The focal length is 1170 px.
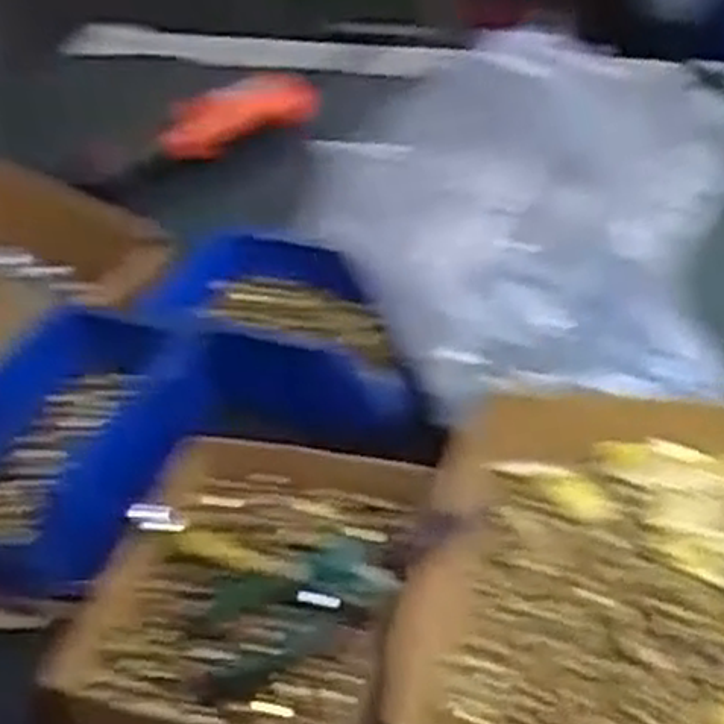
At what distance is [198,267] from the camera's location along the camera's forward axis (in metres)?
0.760

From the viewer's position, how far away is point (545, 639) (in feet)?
1.730

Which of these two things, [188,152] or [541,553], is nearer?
[541,553]

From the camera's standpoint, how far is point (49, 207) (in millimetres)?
838

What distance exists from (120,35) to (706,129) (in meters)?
0.592

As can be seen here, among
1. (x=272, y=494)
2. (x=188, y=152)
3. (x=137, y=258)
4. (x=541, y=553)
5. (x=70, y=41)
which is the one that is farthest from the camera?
(x=70, y=41)

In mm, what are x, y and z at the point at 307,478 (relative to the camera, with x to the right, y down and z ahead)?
(-28, 62, 619)

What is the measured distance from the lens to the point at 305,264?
714mm

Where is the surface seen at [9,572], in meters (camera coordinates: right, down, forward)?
(-0.184, 0.111, 0.630)

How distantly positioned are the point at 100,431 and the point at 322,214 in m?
0.175

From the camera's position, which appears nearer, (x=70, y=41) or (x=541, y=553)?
(x=541, y=553)

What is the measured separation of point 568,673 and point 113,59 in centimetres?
85.7

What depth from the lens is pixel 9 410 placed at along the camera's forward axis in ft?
2.296

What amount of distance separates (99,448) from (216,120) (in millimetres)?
378

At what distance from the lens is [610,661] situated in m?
0.511

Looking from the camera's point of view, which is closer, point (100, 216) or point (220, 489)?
point (220, 489)

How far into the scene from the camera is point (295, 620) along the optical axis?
0.544 metres

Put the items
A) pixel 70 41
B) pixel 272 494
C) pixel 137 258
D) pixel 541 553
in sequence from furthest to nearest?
pixel 70 41 → pixel 137 258 → pixel 272 494 → pixel 541 553

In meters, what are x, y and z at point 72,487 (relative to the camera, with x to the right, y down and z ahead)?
(-0.156, 0.069, 0.654)

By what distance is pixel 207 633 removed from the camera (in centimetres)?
55.5

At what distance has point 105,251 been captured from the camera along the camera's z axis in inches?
32.19

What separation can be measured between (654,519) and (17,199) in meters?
0.507

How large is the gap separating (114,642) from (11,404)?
0.635ft
